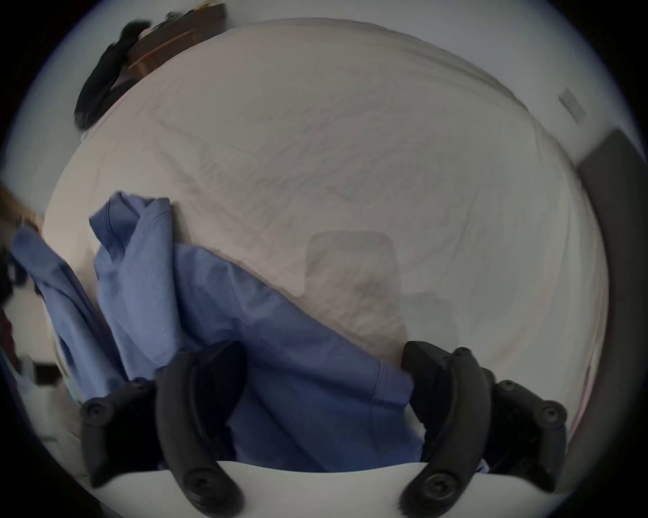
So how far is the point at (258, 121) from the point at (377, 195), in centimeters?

12.2 cm

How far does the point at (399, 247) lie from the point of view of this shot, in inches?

4.2 in

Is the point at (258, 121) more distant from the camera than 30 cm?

no

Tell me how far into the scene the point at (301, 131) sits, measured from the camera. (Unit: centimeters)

12.9 cm

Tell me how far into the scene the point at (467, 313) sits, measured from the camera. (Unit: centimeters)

9.6 cm

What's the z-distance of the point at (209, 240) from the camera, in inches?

4.1 in

